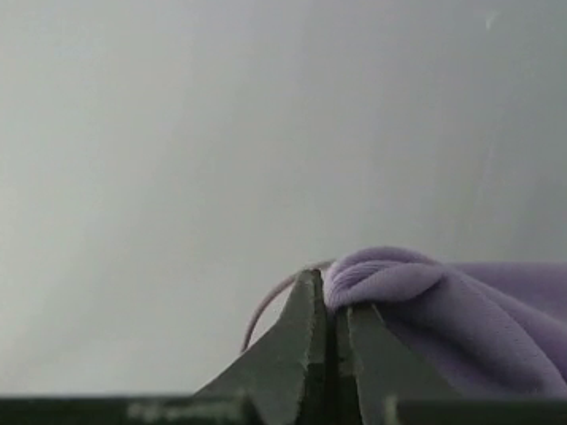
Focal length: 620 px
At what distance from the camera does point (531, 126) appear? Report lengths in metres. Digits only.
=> 0.898
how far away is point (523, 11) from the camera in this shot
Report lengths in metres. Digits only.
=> 0.867
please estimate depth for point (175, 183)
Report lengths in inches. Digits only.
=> 33.5
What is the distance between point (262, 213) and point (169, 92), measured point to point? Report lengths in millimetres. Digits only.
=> 204
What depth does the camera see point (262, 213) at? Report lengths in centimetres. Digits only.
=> 87.0
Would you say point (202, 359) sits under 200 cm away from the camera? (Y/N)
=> Y
